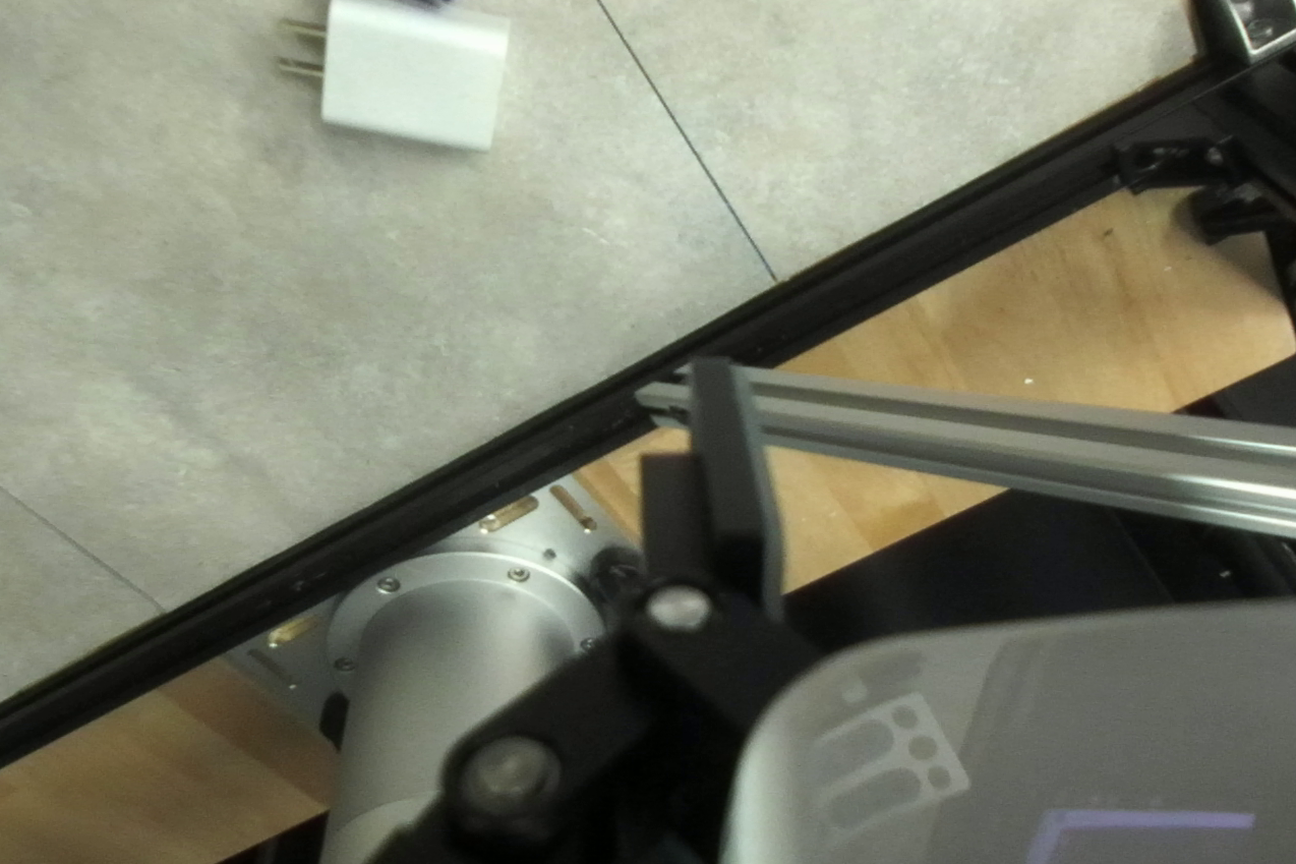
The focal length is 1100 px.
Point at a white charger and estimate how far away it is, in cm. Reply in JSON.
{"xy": [414, 60], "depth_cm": 32.3}
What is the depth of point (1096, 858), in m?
0.066
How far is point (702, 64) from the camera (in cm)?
35.6
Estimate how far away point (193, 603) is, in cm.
47.4
